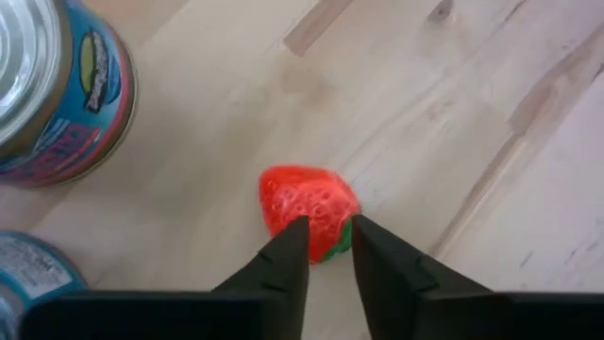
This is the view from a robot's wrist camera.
- What distance is the red toy strawberry @ (302, 202) from the robot's fingertips, in cm? Answer in a sentence.
- The straight-line distance between the gripper tips and the red toy strawberry @ (302, 202) is 1.7 centimeters.
